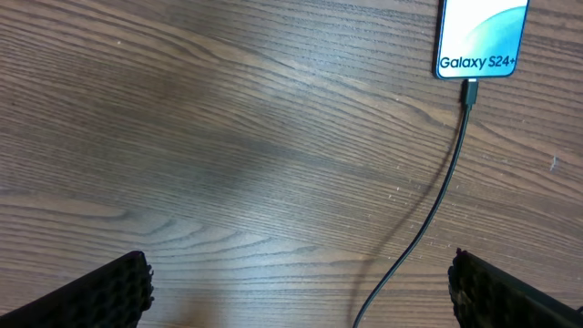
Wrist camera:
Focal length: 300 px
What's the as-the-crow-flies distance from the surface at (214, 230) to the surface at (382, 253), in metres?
0.177 m.

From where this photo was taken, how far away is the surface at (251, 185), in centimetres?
27.4 cm.

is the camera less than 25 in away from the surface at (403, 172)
Yes.

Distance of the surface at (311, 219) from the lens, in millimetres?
292 mm.

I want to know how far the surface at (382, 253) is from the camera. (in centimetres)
31.6 cm.

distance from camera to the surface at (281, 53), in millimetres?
241 mm.

